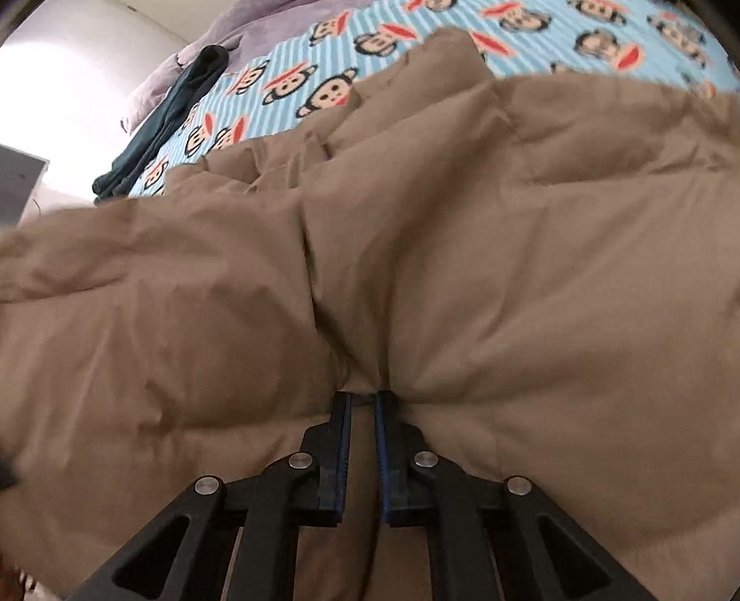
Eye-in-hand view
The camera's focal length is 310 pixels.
What's the distance to pixel 269,527 from the camera position?

4.9 centimeters

Tell me how far it is between pixel 164,111 and pixel 393,480.

66.2 centimeters

Based on this photo, what's the distance between pixel 269,527 and pixel 277,117?

30.7 centimeters

